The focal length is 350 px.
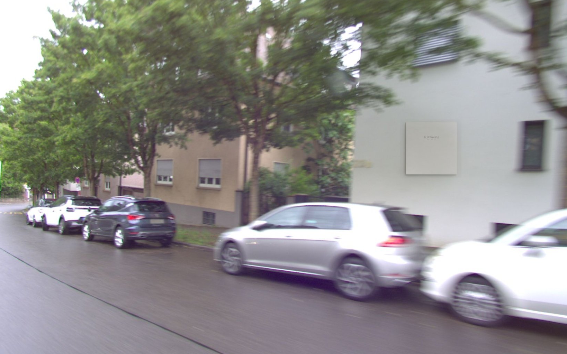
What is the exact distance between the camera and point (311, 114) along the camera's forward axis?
899cm

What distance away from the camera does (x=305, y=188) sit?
1484 centimetres

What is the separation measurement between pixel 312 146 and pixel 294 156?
128 centimetres

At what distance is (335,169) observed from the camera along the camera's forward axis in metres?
19.0

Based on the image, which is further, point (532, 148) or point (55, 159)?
point (55, 159)

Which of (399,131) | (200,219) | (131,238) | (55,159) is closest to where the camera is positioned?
(131,238)

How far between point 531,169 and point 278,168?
31.0ft

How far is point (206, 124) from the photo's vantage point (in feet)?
38.3

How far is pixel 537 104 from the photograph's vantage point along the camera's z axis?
914 centimetres

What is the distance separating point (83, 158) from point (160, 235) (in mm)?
12868

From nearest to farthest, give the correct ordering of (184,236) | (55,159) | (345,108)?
(345,108)
(184,236)
(55,159)

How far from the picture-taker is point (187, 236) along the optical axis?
41.3 feet

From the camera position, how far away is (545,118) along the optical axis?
29.6 feet

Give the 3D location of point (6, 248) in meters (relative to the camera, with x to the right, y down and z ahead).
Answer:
(-7.85, 1.97, 9.21)

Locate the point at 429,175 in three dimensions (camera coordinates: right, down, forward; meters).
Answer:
(4.29, -0.04, 10.56)

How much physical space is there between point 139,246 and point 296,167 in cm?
1061

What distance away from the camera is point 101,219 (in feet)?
34.5

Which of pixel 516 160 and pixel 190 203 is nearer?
pixel 516 160

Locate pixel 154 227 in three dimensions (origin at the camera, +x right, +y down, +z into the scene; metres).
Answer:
(-3.82, 1.46, 9.92)

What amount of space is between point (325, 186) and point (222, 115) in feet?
26.7

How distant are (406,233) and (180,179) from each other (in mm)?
16230

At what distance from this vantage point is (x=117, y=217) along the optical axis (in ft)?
31.9

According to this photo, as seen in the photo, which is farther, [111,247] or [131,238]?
[111,247]
